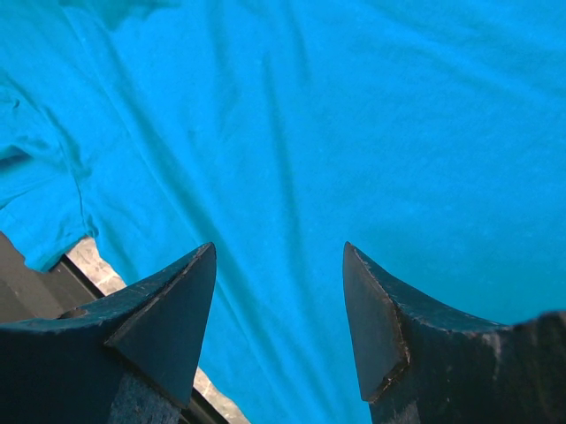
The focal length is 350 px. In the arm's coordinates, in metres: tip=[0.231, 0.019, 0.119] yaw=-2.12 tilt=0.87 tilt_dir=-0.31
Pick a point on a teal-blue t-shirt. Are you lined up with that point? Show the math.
Teal-blue t-shirt: at (278, 132)
Where the gripper would land if it went straight down: (325, 230)
Offset right in the image ≈ -0.036 m
Offset up in the image ≈ 0.073 m
Image right, in the arm's axes = (cos(yaw), sin(yaw)) = (cos(-2.12), sin(-2.12)) = (-0.522, -0.853)
Image up, in the arm's axes = (-sin(yaw), cos(yaw)) = (0.853, -0.522)
Move = offset right × image right + offset up × image up = -0.036 × (-0.522, -0.853) + 0.073 × (0.853, -0.522) = (0.081, -0.007) m
Goal = tip + move = (0.231, 0.019) + (0.081, -0.007) = (0.312, 0.012) m
Distance to move = √(0.081² + (-0.007)²) = 0.081 m
Lined up (within 0.02 m)? 0.081 ≥ 0.02, so no
